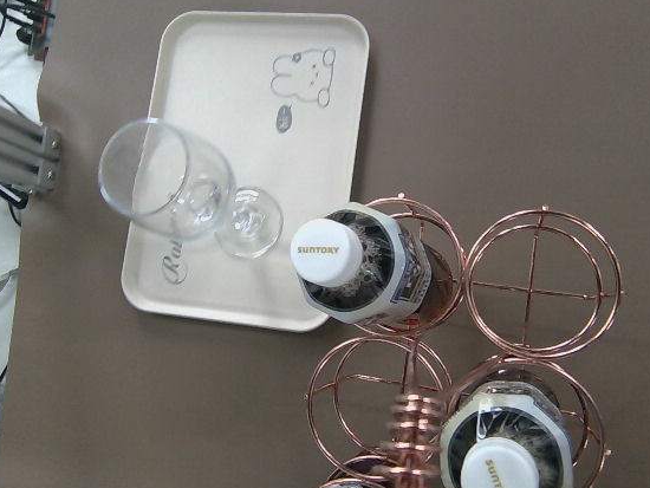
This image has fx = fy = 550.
the point at (572, 333) depth estimate - 471 mm.
viewer distance to the point at (103, 295) - 567 mm.
the point at (135, 483) depth (from camera) - 534 mm.
